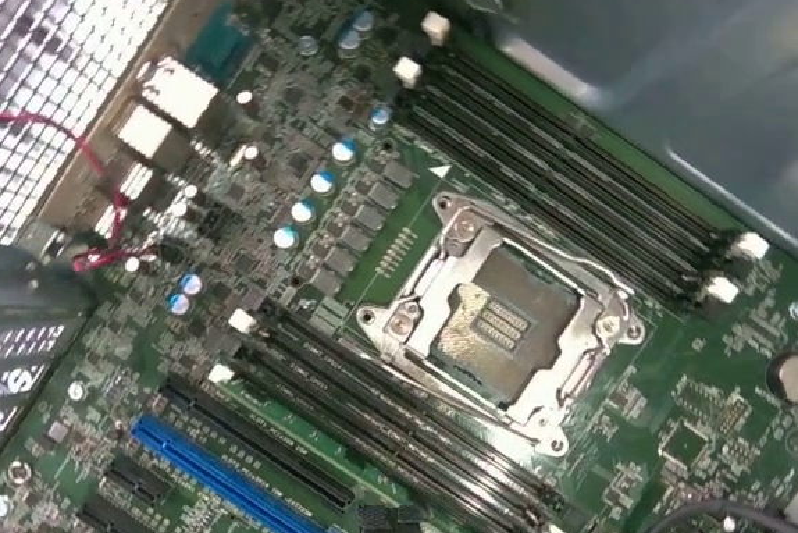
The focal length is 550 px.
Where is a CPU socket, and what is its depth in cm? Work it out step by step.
Location: (505, 323)
Edge pixels: (454, 405), (546, 243)
Size in the image = sqrt((546 - 454)^2 + (405 - 243)^2) = 186 px
Physical size: about 7.6 cm
Depth = focal length * physical size / size in the image = 550 * 7.6 / 186 = 22.5 cm
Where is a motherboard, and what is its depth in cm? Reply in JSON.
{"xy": [421, 291], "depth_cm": 21.9}
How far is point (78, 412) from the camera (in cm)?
22.7
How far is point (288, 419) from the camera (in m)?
0.204
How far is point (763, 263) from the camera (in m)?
0.225
